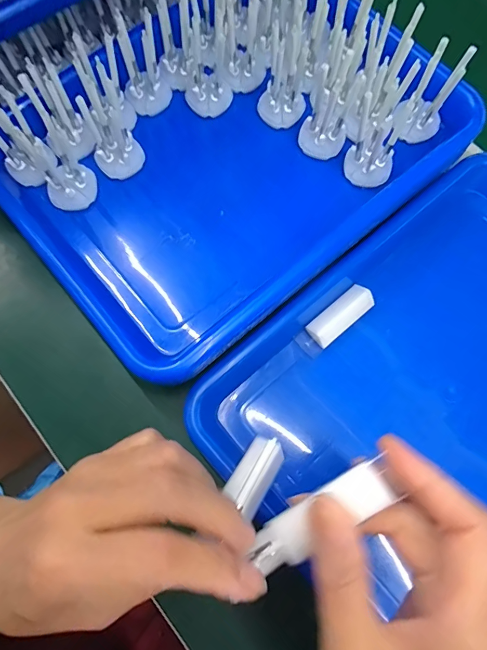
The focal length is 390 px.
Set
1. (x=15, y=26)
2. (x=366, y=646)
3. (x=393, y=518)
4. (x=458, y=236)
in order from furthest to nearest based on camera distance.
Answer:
(x=458, y=236)
(x=15, y=26)
(x=393, y=518)
(x=366, y=646)

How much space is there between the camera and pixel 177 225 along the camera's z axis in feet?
1.012

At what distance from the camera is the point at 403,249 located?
334 mm

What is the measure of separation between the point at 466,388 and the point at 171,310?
25.3cm

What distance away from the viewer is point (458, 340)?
34.4 cm

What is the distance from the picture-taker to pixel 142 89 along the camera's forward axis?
13.03 inches

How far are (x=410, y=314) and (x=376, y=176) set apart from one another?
117 mm

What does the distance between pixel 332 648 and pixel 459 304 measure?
0.290 m

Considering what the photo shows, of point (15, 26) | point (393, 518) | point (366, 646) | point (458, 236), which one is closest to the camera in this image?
point (366, 646)

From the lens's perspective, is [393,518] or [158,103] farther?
[158,103]

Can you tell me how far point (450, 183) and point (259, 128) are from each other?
0.161 meters

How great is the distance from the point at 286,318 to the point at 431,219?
15.6 centimetres

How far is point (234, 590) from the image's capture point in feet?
0.499

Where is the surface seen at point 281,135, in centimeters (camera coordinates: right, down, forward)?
(3.1, -15.6, 33.3)

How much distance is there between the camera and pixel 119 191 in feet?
1.041

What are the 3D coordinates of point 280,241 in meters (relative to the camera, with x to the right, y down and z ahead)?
(0.028, -0.064, 0.309)

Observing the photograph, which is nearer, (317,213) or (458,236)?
(317,213)

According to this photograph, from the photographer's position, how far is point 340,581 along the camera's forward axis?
0.153 m

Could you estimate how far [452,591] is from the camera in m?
0.145

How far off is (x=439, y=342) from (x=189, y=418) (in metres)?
0.227

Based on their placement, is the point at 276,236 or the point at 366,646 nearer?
the point at 366,646

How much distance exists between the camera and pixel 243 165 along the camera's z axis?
329 millimetres

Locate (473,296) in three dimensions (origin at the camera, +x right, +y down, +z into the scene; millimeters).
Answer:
(201, -24, 349)
